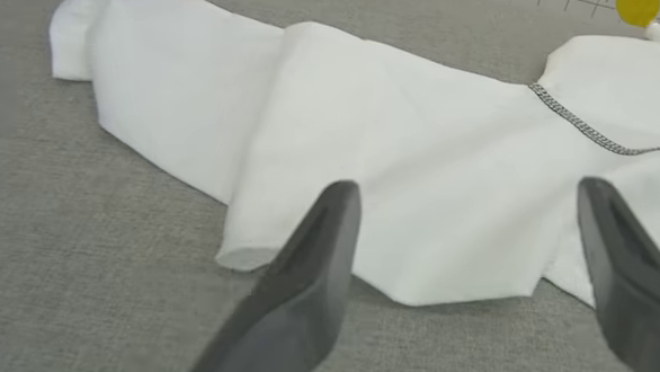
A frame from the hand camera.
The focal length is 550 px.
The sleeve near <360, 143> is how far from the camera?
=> ~235 millimetres
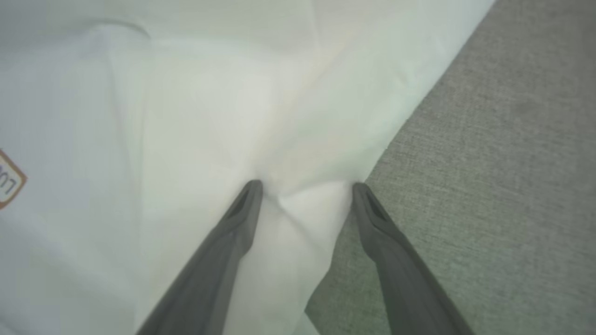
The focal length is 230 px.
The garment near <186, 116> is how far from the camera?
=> ~109 millimetres
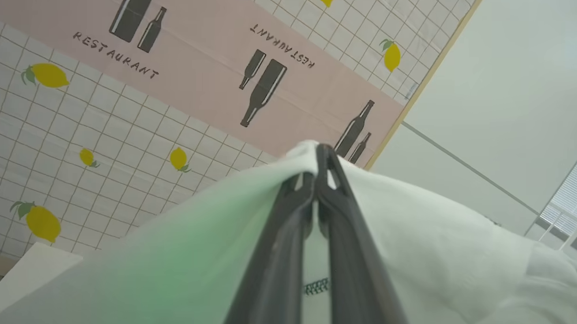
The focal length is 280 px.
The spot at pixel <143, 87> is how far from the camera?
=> ~642 millimetres
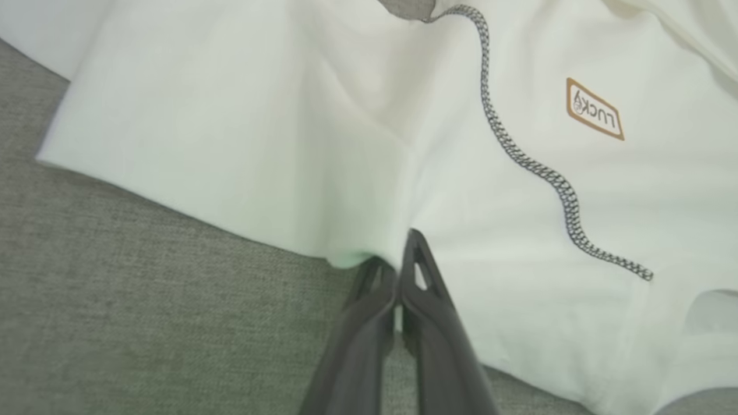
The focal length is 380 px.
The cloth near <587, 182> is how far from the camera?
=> ~166 millimetres
